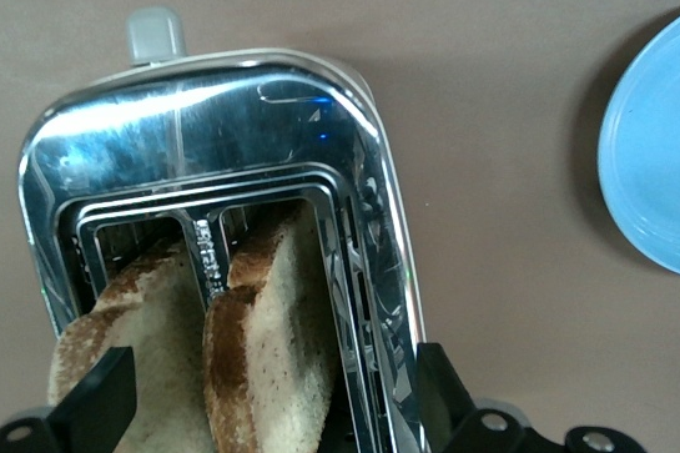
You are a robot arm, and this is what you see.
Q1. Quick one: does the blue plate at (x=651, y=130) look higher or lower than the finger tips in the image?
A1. higher

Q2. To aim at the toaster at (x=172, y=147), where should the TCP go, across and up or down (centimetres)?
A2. 4.0 cm left, 7.0 cm up

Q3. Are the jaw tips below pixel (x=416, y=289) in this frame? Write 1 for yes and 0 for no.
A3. 1

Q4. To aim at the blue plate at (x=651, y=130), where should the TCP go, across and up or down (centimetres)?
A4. 24.4 cm right, 7.6 cm up

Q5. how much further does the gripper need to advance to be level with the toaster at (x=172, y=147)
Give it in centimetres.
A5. about 2.0 cm

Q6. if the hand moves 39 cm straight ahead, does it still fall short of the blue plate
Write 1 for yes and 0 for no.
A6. 0

